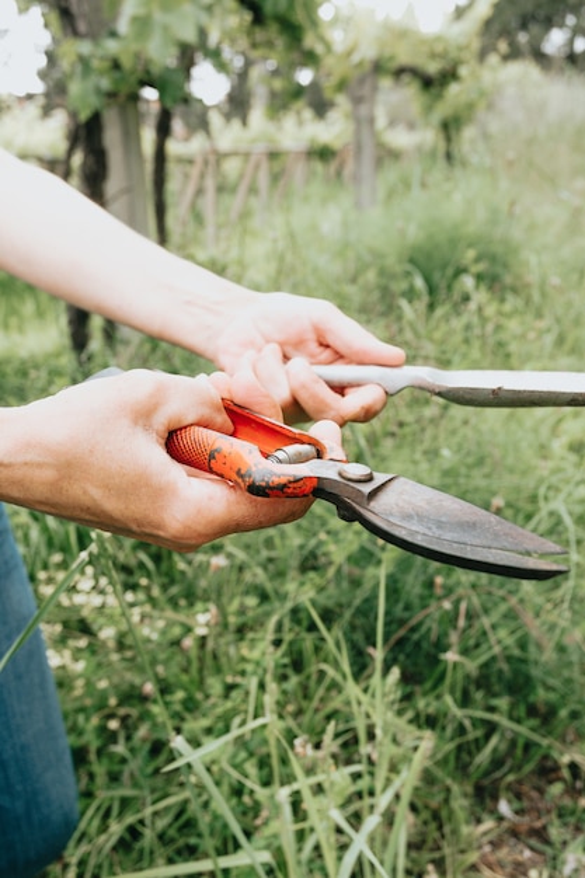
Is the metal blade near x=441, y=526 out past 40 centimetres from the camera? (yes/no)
Yes.
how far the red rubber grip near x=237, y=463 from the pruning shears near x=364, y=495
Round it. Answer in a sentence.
The straight-line distance between the red rubber grip near x=237, y=463 and the pruning shears near x=364, y=495 is 6 centimetres.
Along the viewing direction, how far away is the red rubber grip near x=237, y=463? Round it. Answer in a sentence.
In camera coordinates, the red rubber grip near x=237, y=463 has a depth of 58 centimetres.
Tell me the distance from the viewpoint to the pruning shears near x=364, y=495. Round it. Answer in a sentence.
The distance between the lens and the pruning shears near x=364, y=495 is 56 centimetres.
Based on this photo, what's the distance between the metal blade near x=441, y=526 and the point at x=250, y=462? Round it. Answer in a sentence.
The 3D distance between the metal blade near x=441, y=526 and the point at x=250, y=462 comes to 10 centimetres.
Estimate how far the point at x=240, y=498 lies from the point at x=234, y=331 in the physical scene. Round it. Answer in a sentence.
The distance of the point at x=234, y=331 from the point at x=240, y=498 is about 23 centimetres.
